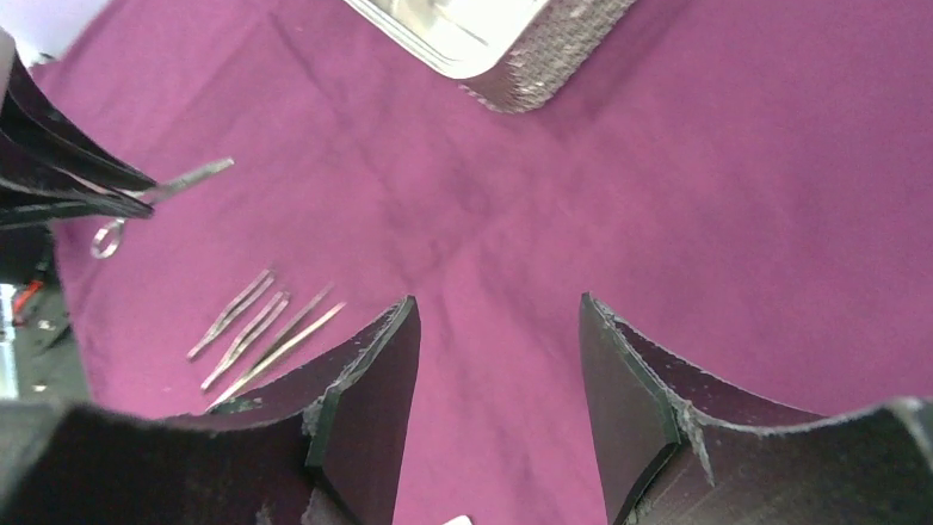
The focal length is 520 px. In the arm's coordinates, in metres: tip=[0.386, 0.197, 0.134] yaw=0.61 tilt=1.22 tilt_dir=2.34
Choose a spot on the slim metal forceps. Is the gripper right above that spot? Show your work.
Slim metal forceps: at (179, 183)
Spot straight below the gripper: (593, 351)
Offset right in the picture ~ -0.278 m
Offset up in the picture ~ 0.121 m
Picture right, in the arm's axes = (cos(yaw), sin(yaw)) = (cos(0.61), sin(0.61)) = (0.820, 0.573)
Picture up, in the arm's axes = (-sin(yaw), cos(yaw)) = (-0.573, 0.820)
Move = offset right * picture right + offset up * picture up = -0.278 * (0.820, 0.573) + 0.121 * (-0.573, 0.820) = (-0.297, -0.060) m
New position = tip + move = (0.386, 0.197) + (-0.297, -0.060) = (0.089, 0.137) m
Distance to move = sqrt((-0.297)**2 + (-0.060)**2) = 0.303 m
Lined up (within 0.02 m)? 0.303 >= 0.02, so no
